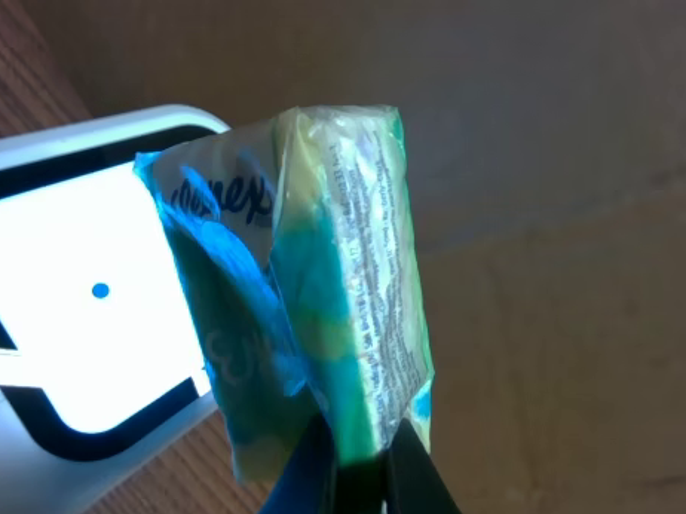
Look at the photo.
Do you know how wide the green packet is? No need to be exact.
Around 4 centimeters
What's the depth of the green packet in this frame? No need to be exact.
Around 7 centimeters
